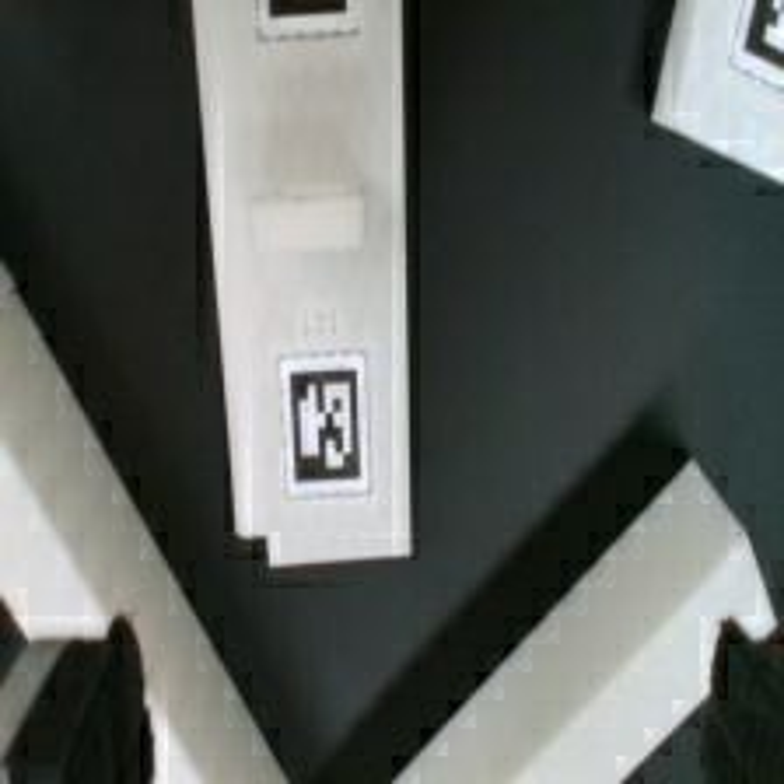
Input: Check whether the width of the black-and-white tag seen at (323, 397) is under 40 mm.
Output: Yes
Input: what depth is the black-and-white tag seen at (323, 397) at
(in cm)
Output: 16 cm or so.
